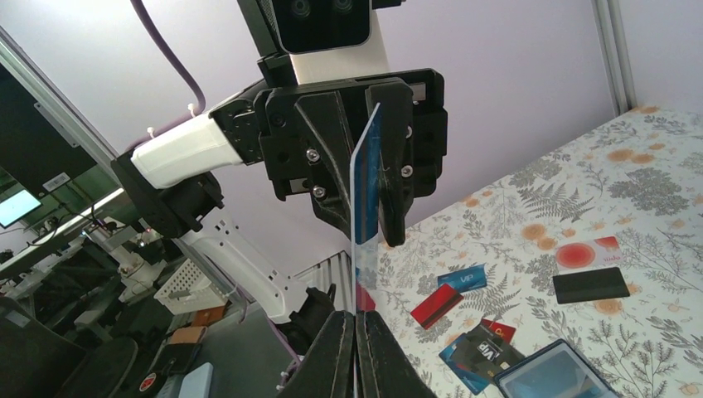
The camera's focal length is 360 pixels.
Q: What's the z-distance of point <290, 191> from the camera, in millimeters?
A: about 209 mm
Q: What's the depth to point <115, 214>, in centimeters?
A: about 88.5 cm
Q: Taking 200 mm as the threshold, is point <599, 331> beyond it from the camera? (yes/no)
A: yes
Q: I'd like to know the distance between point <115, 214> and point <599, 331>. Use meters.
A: about 1.017 m
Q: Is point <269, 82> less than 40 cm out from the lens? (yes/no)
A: yes
